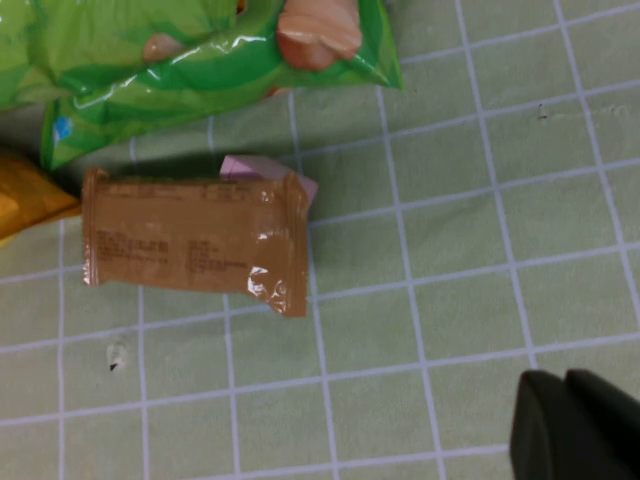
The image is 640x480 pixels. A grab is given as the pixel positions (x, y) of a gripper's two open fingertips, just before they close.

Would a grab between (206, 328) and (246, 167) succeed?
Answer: Yes

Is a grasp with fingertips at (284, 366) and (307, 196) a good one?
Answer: No

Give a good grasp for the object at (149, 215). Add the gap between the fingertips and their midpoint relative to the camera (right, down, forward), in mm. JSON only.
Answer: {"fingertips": [[172, 314], [210, 174]], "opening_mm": 74, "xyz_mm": [-63, -5, 304]}

